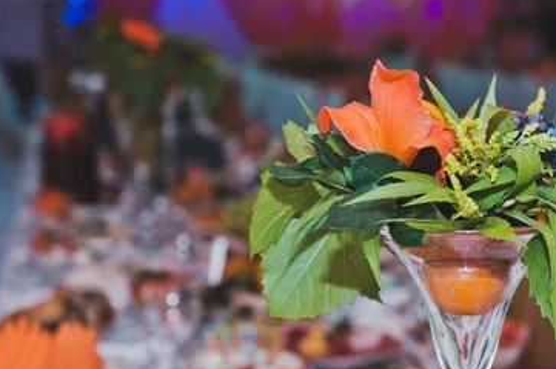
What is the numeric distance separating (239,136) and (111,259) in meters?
2.47

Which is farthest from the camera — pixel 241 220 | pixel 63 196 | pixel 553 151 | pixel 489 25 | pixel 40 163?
pixel 489 25

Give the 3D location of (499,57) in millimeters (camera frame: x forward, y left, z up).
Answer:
(9278, -1740, 997)

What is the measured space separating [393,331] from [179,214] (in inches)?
50.3

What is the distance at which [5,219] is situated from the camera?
4.90 metres

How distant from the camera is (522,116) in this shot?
3.38ft

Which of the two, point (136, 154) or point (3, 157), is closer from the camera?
point (136, 154)

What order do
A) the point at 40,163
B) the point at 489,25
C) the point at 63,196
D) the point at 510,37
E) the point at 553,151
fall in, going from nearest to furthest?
the point at 553,151 → the point at 63,196 → the point at 40,163 → the point at 510,37 → the point at 489,25

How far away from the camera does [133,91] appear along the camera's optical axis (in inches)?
147

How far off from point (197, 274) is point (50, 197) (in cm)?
124

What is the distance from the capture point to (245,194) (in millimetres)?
3475

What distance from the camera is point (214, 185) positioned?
361 centimetres

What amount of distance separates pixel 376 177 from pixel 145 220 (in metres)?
1.97

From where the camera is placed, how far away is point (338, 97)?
246 inches

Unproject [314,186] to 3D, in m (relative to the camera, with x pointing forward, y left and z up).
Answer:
(1.07, -0.03, 0.00)

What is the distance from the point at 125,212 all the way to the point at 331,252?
2.36 meters

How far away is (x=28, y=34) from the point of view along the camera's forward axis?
37.2 ft

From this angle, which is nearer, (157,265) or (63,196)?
(157,265)

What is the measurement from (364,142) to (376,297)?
0.54 ft

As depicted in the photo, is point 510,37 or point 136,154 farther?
point 510,37

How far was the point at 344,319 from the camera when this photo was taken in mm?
2057

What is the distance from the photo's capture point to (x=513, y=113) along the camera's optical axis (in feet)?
3.41

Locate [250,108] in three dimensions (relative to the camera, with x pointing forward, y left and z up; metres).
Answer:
(7.05, 0.16, 0.45)
